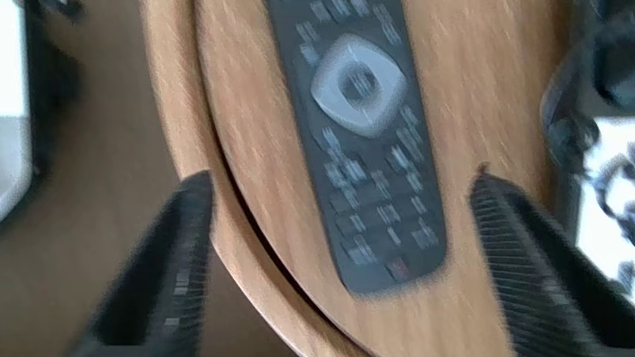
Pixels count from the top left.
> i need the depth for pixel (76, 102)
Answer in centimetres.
72.9 cm
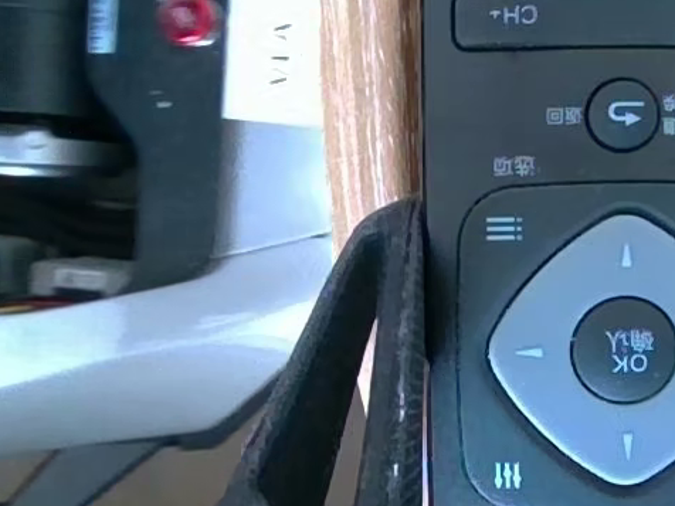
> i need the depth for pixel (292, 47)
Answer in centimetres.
48.1 cm
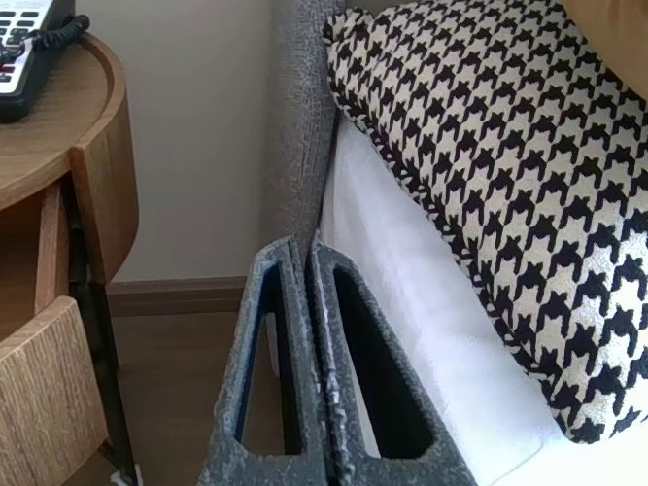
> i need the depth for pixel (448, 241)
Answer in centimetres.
38.3 cm
